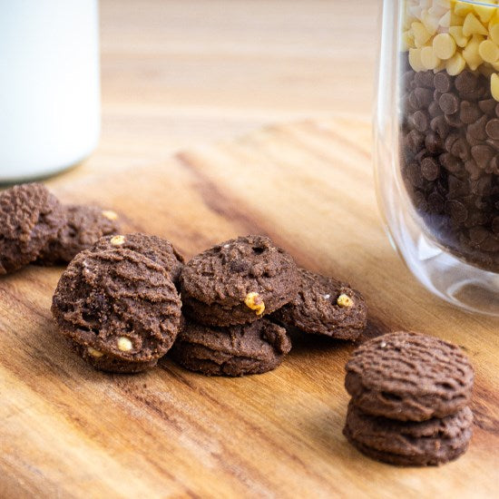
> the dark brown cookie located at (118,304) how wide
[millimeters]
40 mm
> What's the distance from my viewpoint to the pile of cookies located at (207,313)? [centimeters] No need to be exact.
43 cm
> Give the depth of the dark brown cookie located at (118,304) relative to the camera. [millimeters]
422 mm
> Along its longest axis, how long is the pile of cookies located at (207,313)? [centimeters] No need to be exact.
10 cm
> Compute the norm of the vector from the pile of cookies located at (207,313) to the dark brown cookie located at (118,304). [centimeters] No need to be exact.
3 cm
